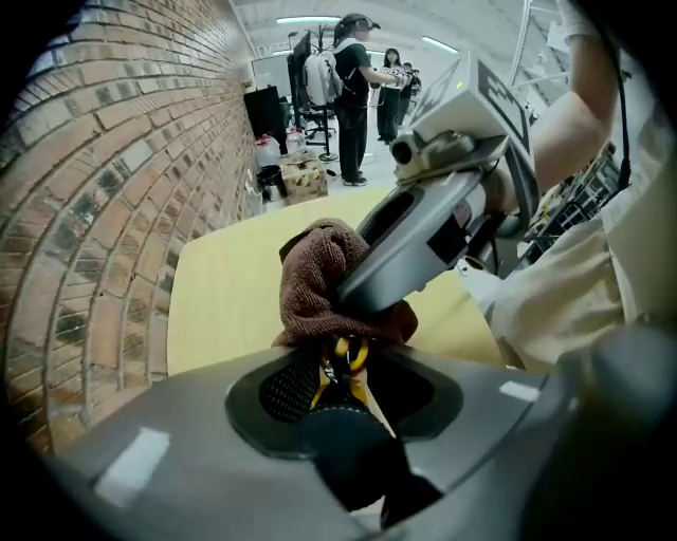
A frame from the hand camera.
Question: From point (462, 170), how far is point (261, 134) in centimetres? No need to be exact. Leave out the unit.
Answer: 243

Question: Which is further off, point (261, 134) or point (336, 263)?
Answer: point (261, 134)

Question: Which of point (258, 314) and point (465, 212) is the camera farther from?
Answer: point (258, 314)

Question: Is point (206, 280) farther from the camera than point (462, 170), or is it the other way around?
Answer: point (206, 280)

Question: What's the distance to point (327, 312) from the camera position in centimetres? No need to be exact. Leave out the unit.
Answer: 10

